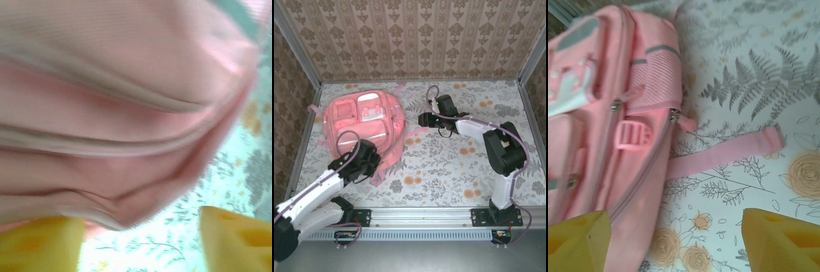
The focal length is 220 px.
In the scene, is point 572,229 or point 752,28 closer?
point 572,229

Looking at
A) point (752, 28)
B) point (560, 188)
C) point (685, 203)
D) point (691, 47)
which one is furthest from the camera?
point (691, 47)

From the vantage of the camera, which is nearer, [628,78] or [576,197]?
[576,197]

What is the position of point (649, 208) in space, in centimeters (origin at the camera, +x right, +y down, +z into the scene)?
(-3.6, 7.4, 22.5)

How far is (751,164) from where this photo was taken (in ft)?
0.78

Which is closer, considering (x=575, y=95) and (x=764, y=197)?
(x=764, y=197)

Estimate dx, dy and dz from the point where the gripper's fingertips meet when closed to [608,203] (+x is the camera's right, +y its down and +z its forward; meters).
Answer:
(-0.072, 0.032, 0.124)

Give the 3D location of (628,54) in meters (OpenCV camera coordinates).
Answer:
(-0.073, -0.107, 0.286)

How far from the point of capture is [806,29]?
267 millimetres

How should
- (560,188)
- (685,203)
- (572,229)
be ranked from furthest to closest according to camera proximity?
(685,203) > (560,188) > (572,229)

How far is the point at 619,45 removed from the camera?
0.29 meters

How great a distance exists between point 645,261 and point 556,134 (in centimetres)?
18.1

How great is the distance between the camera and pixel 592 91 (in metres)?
0.27

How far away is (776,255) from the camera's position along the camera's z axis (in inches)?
2.61

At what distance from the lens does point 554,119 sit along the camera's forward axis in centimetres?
26.4

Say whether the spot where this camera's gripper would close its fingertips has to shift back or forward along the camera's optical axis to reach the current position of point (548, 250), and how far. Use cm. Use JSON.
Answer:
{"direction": "back", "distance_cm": 2.3}

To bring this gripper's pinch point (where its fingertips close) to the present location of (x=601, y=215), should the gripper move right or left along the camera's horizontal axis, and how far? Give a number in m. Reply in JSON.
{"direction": "left", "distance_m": 0.028}

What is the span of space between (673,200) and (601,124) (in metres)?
0.12

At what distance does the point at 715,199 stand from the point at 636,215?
0.09 meters

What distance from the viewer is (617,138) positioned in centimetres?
23.6

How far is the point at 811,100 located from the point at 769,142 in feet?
0.20

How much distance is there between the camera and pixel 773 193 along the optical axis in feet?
0.72

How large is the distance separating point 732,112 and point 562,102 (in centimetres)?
22.0

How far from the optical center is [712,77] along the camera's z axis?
303mm

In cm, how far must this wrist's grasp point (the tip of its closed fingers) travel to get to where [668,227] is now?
17.6

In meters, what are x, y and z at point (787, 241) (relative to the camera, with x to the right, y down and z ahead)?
(0.030, 0.031, 0.065)

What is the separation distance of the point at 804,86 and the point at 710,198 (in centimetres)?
15.8
